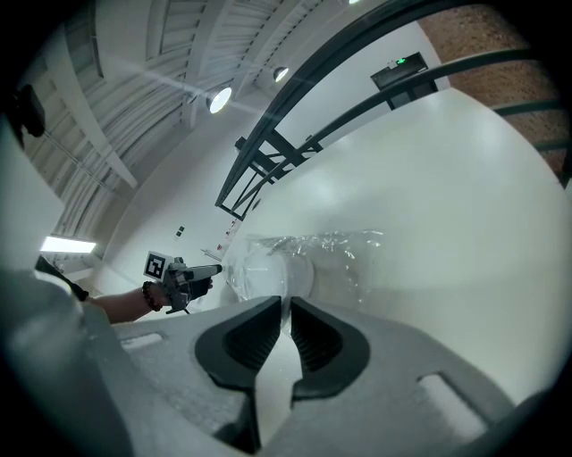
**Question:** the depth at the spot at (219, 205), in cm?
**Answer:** 173.2

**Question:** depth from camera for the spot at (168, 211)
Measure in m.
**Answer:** 2.330

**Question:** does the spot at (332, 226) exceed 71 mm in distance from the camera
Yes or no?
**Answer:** yes

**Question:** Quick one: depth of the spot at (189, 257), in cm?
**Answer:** 253.7

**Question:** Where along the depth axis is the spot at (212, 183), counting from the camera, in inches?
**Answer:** 113.3

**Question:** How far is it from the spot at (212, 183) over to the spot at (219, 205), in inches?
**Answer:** 63.8

